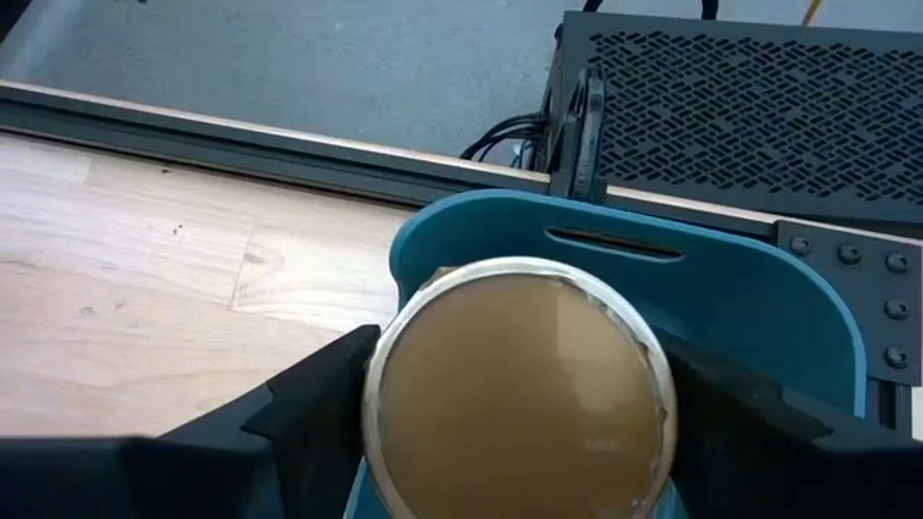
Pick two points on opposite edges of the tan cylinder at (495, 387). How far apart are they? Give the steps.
Physical size ≈ 5.5 cm
Endpoints: (364, 387), (674, 387)
Size in the image = 674 - 364 = 310 px
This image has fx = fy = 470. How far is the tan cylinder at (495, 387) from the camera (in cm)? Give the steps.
Depth = focal length · physical size / size in the image = 470 · 5.5 / 310 = 8.3 cm
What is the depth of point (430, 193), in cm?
21.5
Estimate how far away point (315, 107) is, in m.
1.148
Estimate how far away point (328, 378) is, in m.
0.076
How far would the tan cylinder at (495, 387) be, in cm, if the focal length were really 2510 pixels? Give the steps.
Depth = focal length · physical size / size in the image = 2510 · 5.5 / 310 = 44.5 cm
